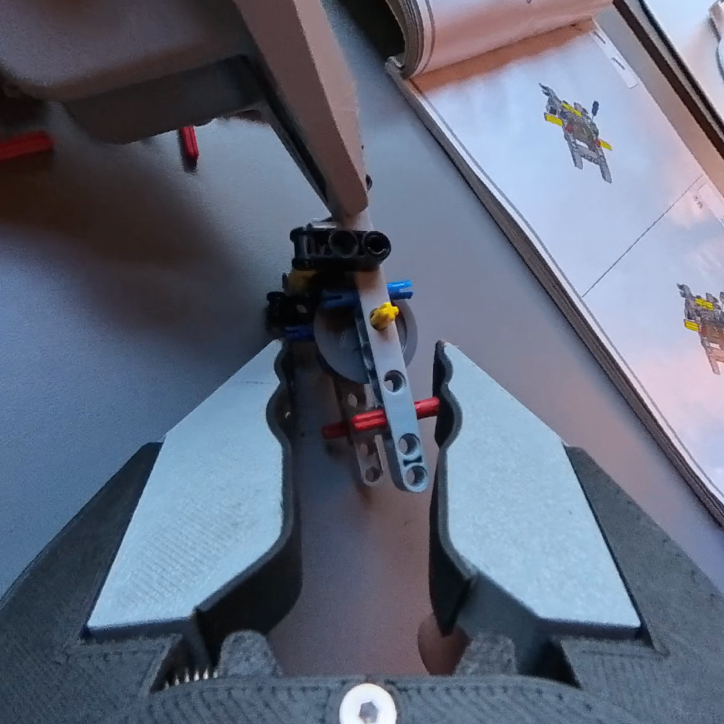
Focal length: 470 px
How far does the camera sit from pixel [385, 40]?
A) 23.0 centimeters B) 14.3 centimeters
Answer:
A)
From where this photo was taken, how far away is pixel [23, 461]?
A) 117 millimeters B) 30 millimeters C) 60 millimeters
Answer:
A)
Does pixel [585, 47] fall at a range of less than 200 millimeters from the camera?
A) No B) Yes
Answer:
A)
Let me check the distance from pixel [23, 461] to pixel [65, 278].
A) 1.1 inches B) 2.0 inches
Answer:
B)
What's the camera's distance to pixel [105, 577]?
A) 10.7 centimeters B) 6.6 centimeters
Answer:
B)
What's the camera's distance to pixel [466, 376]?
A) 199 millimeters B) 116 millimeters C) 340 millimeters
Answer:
B)
